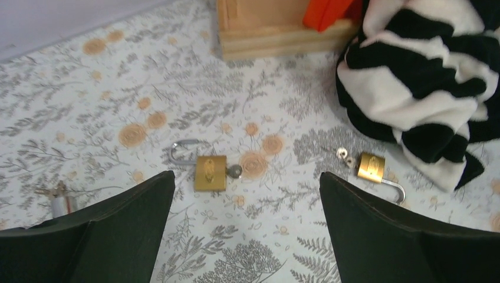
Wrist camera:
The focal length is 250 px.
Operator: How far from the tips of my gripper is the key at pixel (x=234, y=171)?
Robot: 19.3 centimetres
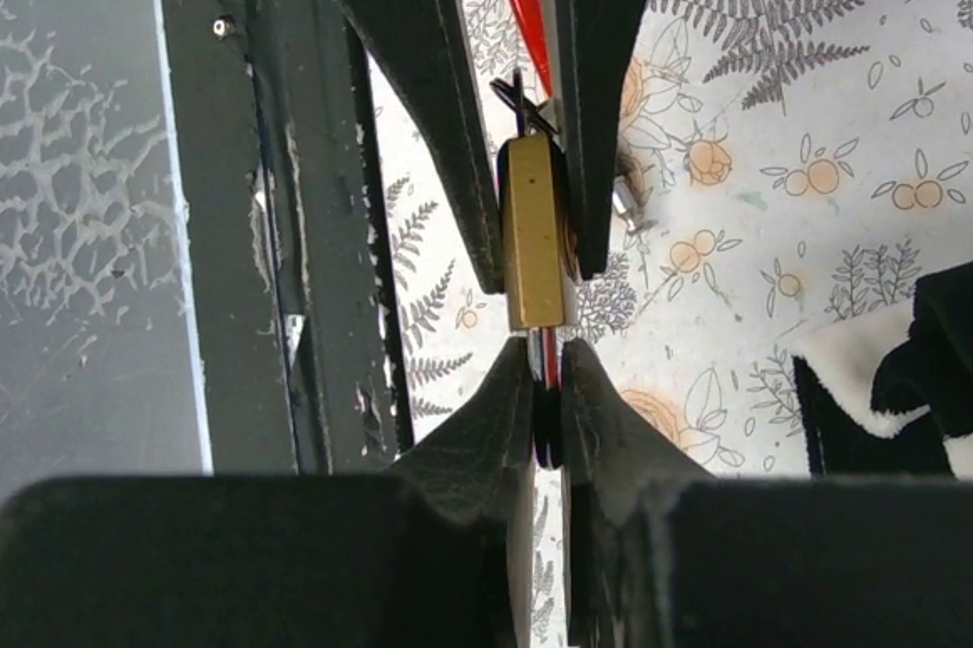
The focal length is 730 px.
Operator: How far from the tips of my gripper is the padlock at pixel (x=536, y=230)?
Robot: 4.1 centimetres
